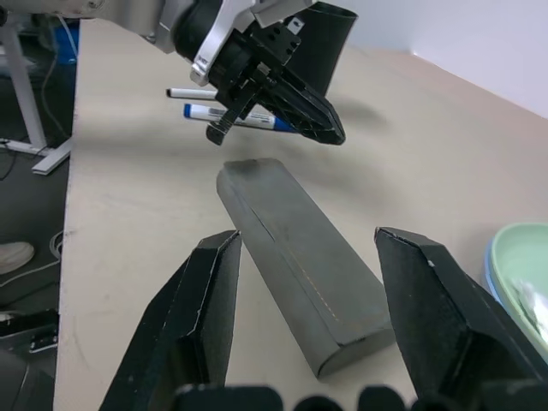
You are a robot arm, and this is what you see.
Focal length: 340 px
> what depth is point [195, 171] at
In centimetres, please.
27.4 centimetres
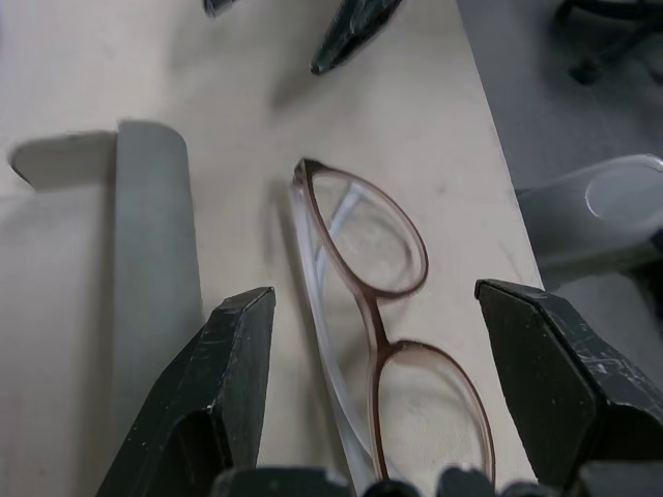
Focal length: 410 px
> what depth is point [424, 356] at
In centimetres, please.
13.2 centimetres
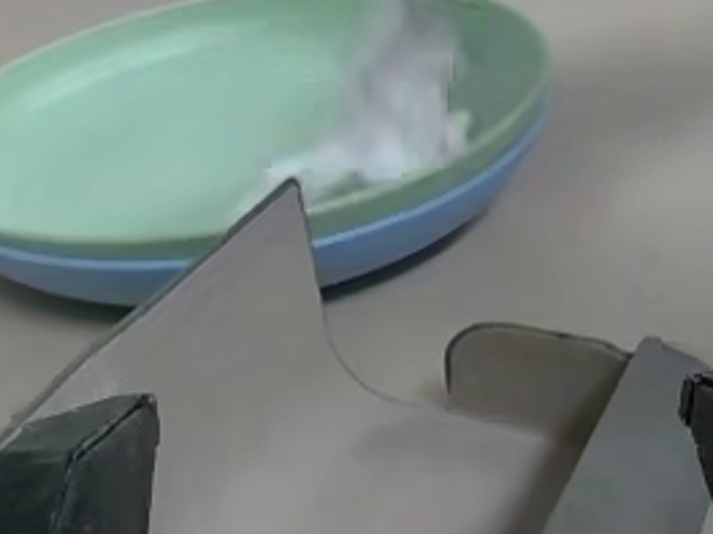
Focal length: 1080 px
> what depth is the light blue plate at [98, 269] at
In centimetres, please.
24.5 centimetres
